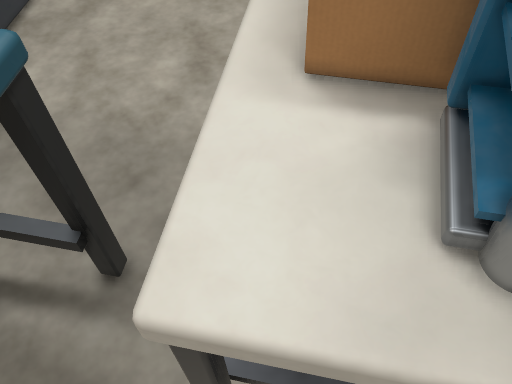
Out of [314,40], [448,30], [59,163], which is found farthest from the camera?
[59,163]

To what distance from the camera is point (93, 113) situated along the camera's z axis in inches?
75.58

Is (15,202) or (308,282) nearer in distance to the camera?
(308,282)

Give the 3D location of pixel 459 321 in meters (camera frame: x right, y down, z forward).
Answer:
(0.247, 0.157, 0.586)

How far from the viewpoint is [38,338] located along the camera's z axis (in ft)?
4.57

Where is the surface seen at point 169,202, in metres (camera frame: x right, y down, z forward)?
(-0.296, 0.036, 1.656)

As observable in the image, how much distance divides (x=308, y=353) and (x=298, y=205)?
8.24 inches

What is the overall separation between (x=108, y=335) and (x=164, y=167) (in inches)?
24.49

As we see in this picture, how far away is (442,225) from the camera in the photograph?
644 mm

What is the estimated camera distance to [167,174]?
172.7 centimetres

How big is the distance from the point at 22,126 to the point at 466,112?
0.81 m

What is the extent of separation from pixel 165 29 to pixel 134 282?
126.3 centimetres

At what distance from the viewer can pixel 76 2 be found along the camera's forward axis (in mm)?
2373

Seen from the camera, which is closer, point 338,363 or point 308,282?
point 338,363

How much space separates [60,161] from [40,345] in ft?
2.04

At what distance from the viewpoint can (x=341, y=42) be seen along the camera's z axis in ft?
2.58

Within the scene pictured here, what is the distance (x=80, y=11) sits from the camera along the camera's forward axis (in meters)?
2.33

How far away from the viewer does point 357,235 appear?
2.168ft

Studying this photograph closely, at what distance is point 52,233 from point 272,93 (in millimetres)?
777

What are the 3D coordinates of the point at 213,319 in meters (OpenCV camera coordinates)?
(-0.053, 0.158, 0.598)

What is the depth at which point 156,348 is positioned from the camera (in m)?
1.36

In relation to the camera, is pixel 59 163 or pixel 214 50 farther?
pixel 214 50

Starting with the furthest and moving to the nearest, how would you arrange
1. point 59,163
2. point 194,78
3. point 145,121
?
1. point 194,78
2. point 145,121
3. point 59,163
